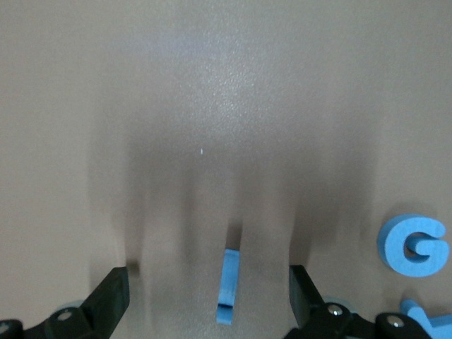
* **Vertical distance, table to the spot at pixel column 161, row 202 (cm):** 0.0
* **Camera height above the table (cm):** 14.5
